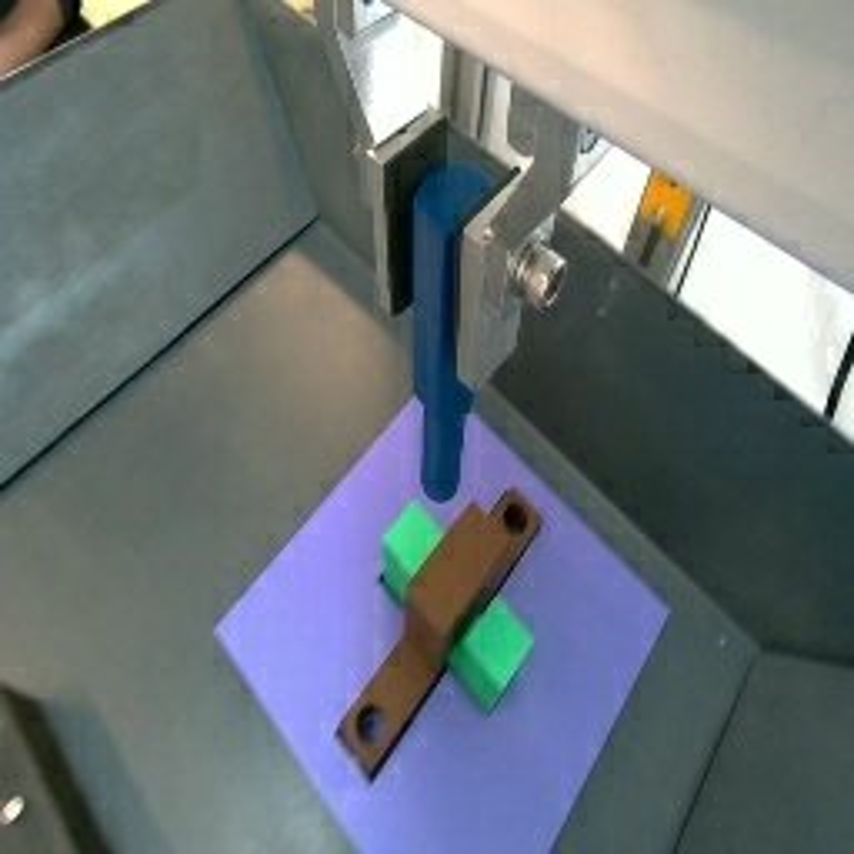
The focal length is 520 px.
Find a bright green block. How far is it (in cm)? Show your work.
Pixel: (495, 645)
Opposite edges: (468, 684), (518, 622)
Size in pixels = sqrt((518 - 468)**2 + (684 - 622)**2) = 80 px
True size ~ 4.9 cm
Depth = focal length * true size / size in pixels = 520 * 4.9 / 80 = 31.9 cm
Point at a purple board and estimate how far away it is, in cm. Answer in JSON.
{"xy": [318, 625], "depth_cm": 36.2}
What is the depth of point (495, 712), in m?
0.343
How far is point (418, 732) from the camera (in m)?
0.337
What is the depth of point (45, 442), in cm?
46.5
